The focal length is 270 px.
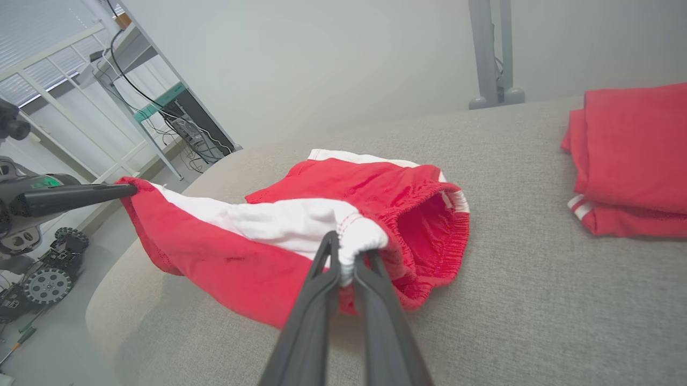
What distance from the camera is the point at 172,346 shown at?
271mm

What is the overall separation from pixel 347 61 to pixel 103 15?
97.7 cm

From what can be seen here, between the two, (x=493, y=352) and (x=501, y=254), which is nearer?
(x=493, y=352)

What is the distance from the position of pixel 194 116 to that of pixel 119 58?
40.1cm

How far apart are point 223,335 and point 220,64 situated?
814mm

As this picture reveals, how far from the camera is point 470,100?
0.608m

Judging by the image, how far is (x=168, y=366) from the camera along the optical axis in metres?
0.256

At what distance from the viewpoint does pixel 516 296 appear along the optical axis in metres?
0.168

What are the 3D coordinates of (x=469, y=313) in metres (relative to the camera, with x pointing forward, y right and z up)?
(0.172, 0.084, -0.082)

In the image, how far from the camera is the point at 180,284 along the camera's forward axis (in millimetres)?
335

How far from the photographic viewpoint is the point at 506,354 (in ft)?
0.489

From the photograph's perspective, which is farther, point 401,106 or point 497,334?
point 401,106

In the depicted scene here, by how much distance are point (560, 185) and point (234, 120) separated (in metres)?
1.004

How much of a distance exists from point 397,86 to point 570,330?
0.617 meters

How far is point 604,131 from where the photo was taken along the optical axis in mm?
207

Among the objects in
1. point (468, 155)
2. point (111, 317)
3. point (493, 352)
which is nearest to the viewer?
point (493, 352)

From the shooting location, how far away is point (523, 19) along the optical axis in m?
0.473

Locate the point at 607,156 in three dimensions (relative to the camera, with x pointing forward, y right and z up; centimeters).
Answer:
(18.3, 19.2, 2.4)

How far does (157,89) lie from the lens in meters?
1.973

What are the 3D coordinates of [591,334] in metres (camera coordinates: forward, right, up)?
(0.139, 0.138, -0.080)

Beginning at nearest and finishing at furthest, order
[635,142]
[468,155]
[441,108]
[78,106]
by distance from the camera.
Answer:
[635,142]
[468,155]
[441,108]
[78,106]

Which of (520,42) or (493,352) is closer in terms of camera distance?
(493,352)

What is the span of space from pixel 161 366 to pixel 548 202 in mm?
393
